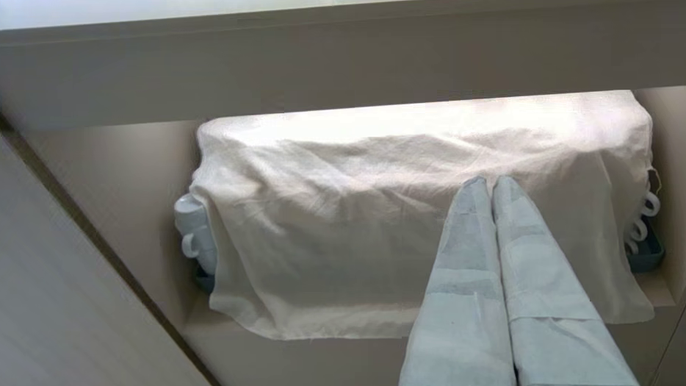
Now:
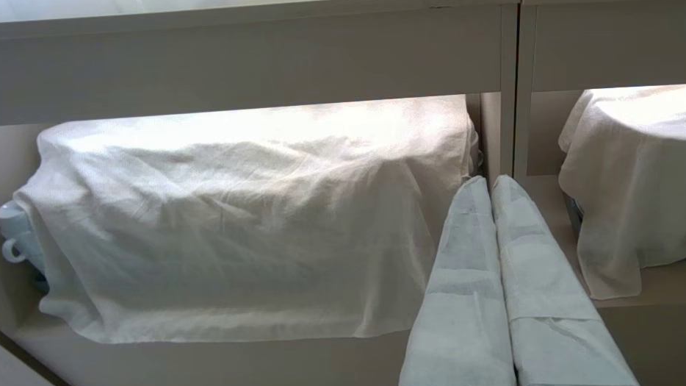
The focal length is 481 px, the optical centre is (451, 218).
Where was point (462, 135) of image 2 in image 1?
[645, 128]
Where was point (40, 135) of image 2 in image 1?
[200, 129]
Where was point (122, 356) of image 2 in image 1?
[281, 353]
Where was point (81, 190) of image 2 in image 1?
[254, 183]
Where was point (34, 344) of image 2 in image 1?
[197, 341]
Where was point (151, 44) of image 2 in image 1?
[454, 28]
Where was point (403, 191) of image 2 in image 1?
[597, 184]
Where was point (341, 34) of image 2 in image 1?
[649, 19]
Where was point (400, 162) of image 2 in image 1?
[596, 155]
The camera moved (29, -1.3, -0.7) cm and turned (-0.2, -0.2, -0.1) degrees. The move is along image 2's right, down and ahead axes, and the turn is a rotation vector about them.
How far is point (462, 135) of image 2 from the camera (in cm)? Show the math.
Match in image 1: (645, 128)
Lens distortion: small
With the camera's turn undone = (645, 128) rotated by (0.2, 0.2, 0.1) degrees = (647, 126)
Disparity in x = 647 − 462 = 185 px
Pixels from centre = 647 − 451 = 196 px
Depth = (focal length × move right − pixels from centre × move ahead) / disparity = (481 × 29 − 196 × (-0.7)) / 185 = (13949 − (-137.2)) / 185 = 14086.2 / 185 = 76.1 cm
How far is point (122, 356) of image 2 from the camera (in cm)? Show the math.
Match in image 1: (281, 353)
Lens distortion: small
With the camera's turn undone = (281, 353) rotated by (0.2, 0.2, 0.1) degrees = (283, 351)
Disparity in x = 283 − 122 = 161 px
Pixels from centre = 283 − 451 = -168 px
Depth = (focal length × move right − pixels from centre × move ahead) / disparity = (481 × 29 − (-168) × (-0.7)) / 161 = (13949 − 117.6) / 161 = 13831.4 / 161 = 85.9 cm
